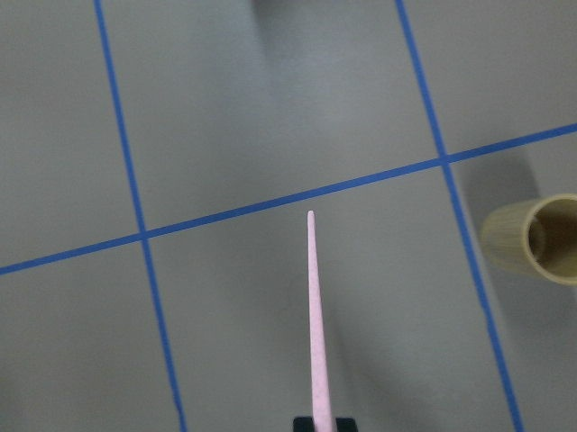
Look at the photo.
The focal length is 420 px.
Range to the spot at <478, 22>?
0.516 metres

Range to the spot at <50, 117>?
0.585 metres

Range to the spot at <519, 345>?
0.491 metres

